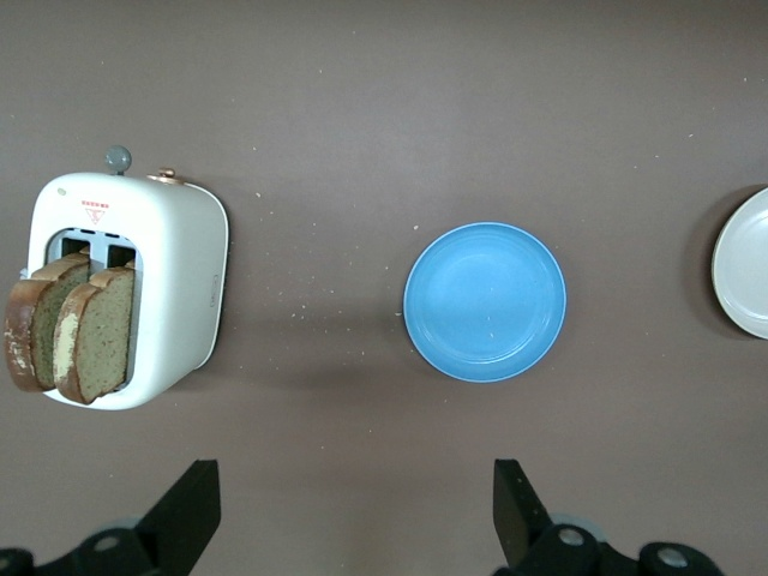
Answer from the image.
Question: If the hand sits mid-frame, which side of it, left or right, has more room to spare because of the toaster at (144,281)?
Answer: right

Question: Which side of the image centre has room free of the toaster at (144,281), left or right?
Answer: right

